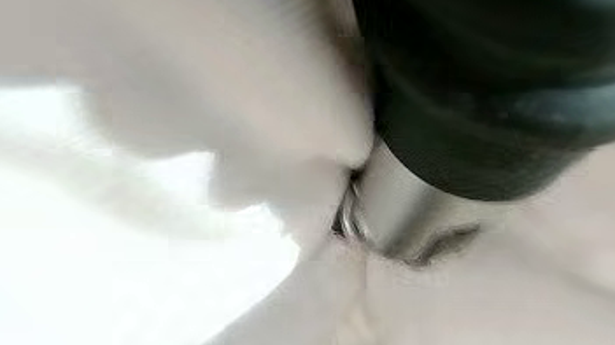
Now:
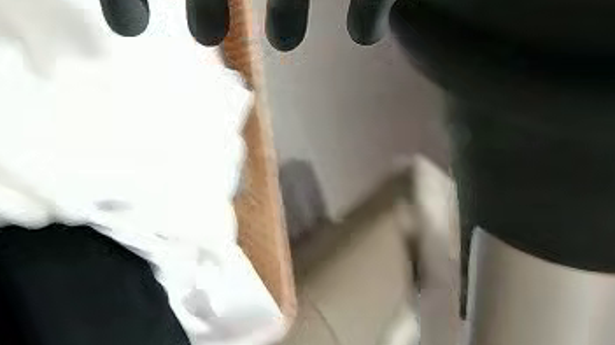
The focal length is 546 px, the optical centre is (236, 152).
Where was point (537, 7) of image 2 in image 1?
on the gripper
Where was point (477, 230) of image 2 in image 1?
on the gripper
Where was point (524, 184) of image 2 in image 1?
on the gripper
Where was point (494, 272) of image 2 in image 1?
on the gripper
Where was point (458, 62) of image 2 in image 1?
on the gripper
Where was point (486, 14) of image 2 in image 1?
on the gripper
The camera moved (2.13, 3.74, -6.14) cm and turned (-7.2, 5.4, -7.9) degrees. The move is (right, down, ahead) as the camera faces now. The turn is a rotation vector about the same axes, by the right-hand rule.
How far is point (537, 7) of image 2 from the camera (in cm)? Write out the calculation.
In image 1: it moves with the camera, so can't triangulate
Estimated depth ≈ 5.5 cm
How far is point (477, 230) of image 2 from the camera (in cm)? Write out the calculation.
In image 1: it moves with the camera, so can't triangulate
Estimated depth ≈ 8.0 cm
